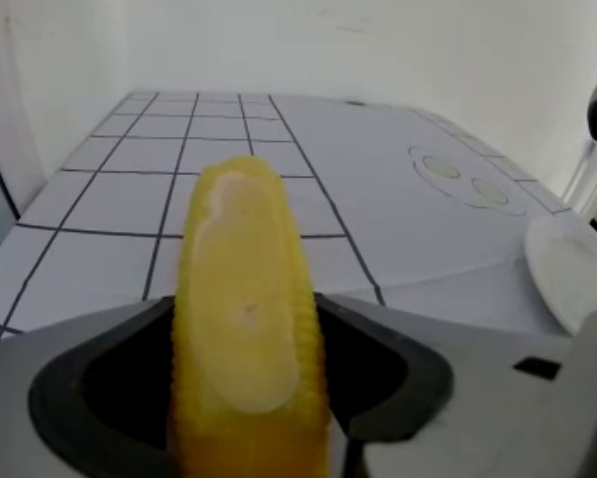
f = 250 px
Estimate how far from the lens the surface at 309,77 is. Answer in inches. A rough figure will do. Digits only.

15

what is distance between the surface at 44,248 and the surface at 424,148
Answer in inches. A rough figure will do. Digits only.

16

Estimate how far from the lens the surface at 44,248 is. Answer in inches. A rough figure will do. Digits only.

4

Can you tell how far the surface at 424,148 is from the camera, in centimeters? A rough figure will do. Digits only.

32

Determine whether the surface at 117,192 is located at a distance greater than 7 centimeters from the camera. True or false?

True.

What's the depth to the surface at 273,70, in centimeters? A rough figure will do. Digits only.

35

